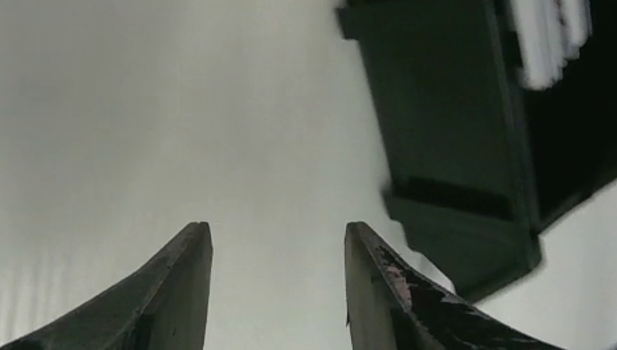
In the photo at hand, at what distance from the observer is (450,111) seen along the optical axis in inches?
9.25

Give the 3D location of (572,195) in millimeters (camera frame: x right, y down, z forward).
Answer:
(141, 11, 315)

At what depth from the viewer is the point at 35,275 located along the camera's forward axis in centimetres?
18.5

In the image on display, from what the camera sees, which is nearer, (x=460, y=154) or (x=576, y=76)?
(x=460, y=154)

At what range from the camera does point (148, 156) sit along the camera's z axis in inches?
8.07

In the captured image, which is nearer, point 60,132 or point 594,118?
point 60,132

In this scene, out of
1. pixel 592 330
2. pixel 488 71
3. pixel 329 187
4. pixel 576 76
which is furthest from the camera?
pixel 592 330

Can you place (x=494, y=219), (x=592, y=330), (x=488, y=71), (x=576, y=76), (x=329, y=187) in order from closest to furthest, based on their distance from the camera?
1. (x=488, y=71)
2. (x=494, y=219)
3. (x=329, y=187)
4. (x=576, y=76)
5. (x=592, y=330)

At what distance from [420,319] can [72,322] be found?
1.99 inches

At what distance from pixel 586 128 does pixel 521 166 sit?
114 mm

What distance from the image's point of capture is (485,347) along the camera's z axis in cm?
7.1

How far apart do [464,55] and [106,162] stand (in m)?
0.14

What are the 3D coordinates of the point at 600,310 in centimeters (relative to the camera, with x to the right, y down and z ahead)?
(21.8, 10.2, 44.3)

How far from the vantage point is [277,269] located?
24.7 cm

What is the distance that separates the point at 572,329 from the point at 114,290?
0.40m

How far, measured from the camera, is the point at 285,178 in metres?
0.24

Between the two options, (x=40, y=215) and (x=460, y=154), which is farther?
(x=460, y=154)

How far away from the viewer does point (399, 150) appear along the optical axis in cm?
27.1

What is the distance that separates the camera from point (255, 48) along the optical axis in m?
0.23

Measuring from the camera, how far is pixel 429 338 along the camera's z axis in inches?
2.99

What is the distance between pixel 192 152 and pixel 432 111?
0.329 feet

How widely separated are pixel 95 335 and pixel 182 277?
2.7cm

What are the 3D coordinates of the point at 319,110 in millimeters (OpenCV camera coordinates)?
(5, -28, 252)
